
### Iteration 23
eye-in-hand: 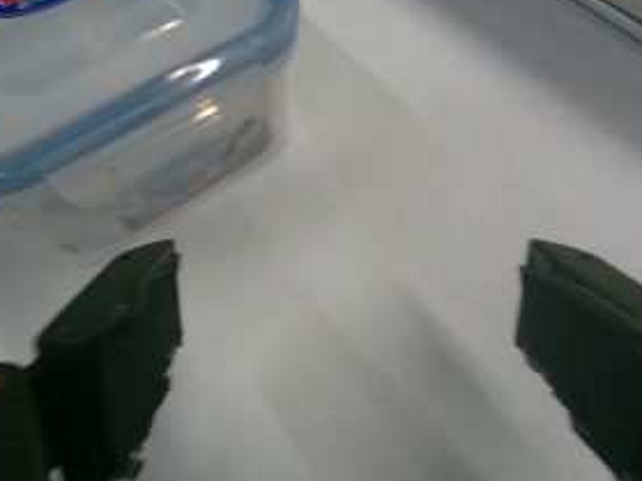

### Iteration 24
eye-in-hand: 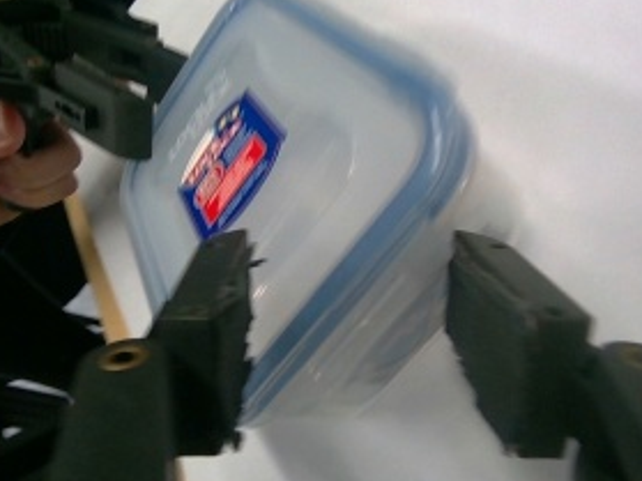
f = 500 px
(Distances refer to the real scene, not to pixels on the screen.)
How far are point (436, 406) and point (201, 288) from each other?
3.3 inches
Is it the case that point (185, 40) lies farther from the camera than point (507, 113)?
yes
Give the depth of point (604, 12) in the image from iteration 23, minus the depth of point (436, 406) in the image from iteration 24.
2.0 inches
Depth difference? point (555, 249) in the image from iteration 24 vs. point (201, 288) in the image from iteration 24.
2.1 inches
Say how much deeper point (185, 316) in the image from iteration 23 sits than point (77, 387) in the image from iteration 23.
2.9 inches
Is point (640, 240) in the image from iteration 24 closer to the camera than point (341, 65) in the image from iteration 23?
yes
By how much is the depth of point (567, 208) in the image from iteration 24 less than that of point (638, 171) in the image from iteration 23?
0.9 inches
